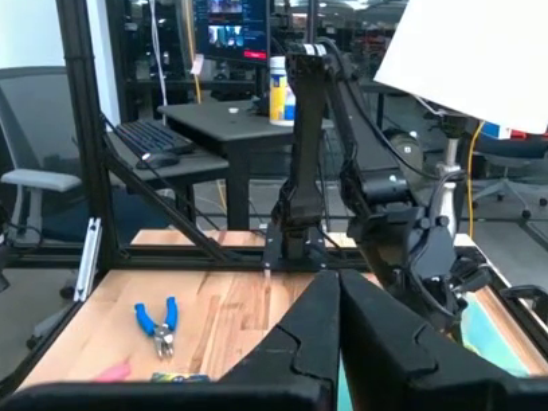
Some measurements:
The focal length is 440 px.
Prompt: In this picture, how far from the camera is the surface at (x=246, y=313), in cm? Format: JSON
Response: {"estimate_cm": 71.6}

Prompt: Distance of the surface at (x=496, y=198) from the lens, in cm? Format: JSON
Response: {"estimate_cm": 322.9}

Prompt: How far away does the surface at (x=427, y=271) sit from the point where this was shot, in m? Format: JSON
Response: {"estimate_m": 0.446}

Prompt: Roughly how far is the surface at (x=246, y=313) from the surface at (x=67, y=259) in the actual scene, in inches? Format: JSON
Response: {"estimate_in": 15.1}

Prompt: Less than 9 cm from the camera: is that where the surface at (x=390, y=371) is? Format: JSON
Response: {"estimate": true}

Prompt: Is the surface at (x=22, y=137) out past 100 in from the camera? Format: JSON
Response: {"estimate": false}

